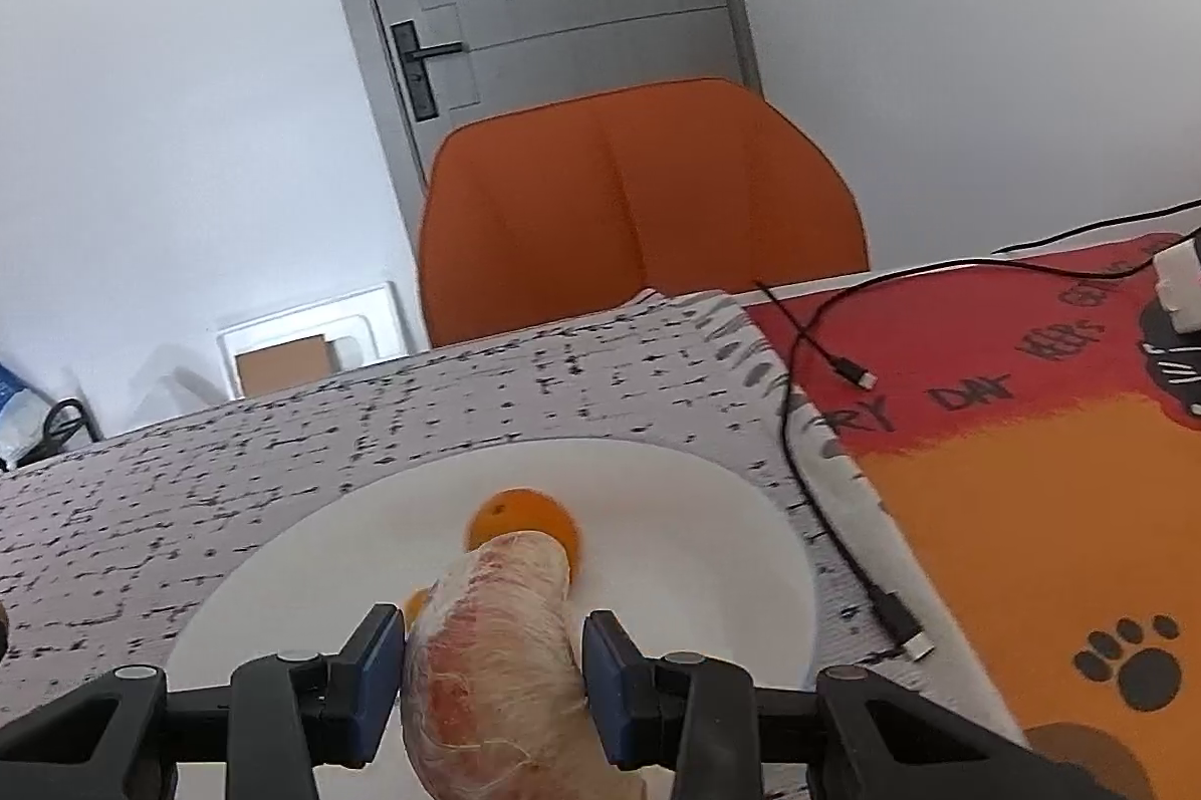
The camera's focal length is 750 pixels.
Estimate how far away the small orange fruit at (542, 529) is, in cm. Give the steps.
Actual size ≈ 3.7 cm
Opposite edges: (476, 513), (579, 539)
Apparent size = √((579 - 476)² + (539 - 513)²) = 106 px
Distance from the camera = focal length · actual size / apparent size = 750 · 3.7 / 106 = 26.2 cm
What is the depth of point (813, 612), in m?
0.175
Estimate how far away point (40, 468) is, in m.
0.579
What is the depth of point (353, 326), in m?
1.763
